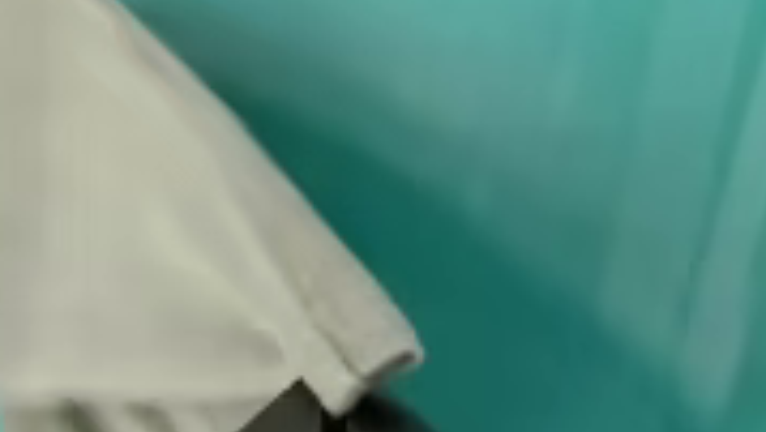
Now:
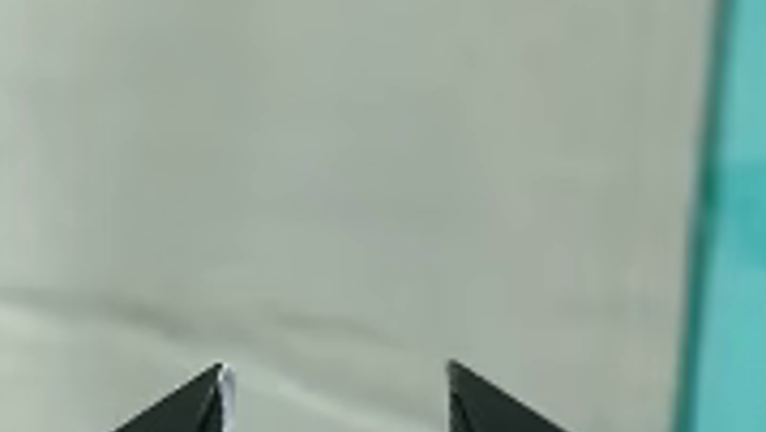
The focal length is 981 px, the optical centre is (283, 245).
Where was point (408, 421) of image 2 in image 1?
out of view
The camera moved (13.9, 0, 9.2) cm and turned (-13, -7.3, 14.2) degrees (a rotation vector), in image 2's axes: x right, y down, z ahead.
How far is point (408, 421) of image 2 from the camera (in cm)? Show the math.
Same point in image 1: out of view, so can't triangulate
Depth by eye ≈ 36.6 cm
